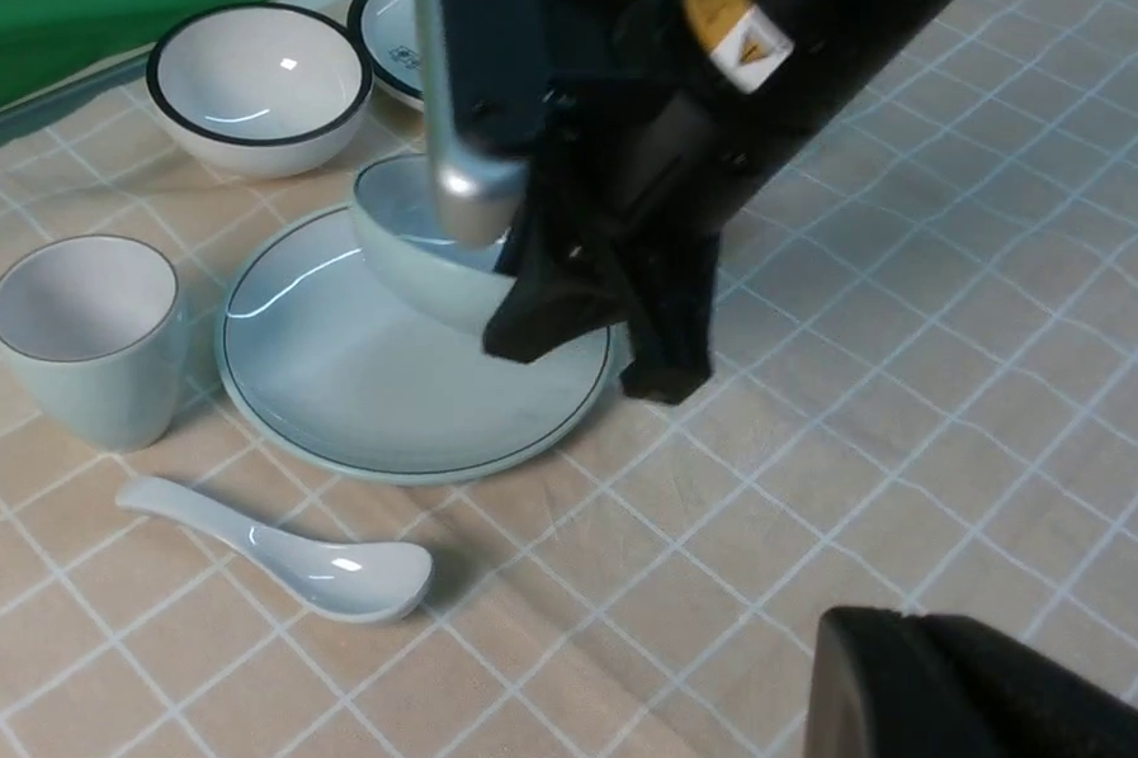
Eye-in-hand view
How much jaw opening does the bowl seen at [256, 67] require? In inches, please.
4.3 in
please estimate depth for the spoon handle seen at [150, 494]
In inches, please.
18.2 in
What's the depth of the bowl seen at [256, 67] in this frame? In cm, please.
61.7 cm
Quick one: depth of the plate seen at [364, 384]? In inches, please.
20.1 in
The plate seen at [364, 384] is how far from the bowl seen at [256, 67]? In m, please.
0.212 m
